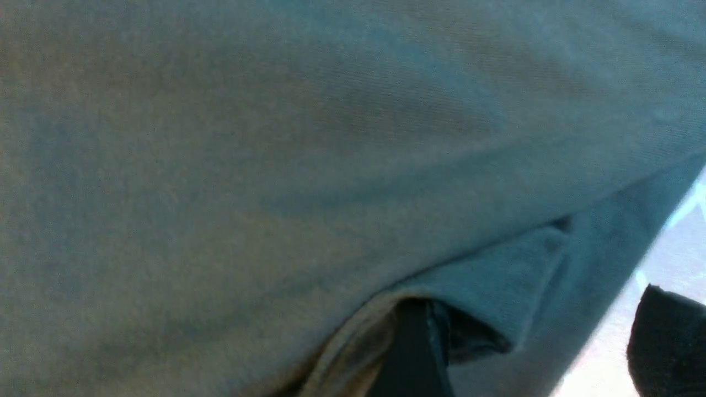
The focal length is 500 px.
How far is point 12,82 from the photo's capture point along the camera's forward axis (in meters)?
0.131

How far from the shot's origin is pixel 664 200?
199 mm

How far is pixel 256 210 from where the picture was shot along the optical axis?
0.147m

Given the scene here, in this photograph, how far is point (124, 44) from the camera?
139 mm

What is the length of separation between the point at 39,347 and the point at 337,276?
0.261 feet

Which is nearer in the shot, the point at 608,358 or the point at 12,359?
the point at 12,359

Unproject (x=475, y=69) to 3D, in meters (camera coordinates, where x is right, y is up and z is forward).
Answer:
(0.042, 0.047, 0.174)

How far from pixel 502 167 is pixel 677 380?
8.6cm

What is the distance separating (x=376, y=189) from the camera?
156 mm

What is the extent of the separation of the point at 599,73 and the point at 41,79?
0.186 meters

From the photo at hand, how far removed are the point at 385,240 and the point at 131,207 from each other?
0.240ft

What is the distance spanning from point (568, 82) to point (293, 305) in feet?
0.422

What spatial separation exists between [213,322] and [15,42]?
0.296 feet

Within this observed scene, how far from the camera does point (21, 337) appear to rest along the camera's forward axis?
0.129 metres

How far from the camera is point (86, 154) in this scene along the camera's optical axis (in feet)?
0.454

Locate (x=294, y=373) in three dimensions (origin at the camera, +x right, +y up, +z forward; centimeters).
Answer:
(-1.6, -4.6, 13.6)

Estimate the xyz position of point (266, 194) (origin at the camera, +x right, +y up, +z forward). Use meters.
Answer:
(-0.026, 0.003, 0.148)

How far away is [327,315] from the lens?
0.460ft

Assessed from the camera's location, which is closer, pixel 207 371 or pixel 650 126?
pixel 207 371

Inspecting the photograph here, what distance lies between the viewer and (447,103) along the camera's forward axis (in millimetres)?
166
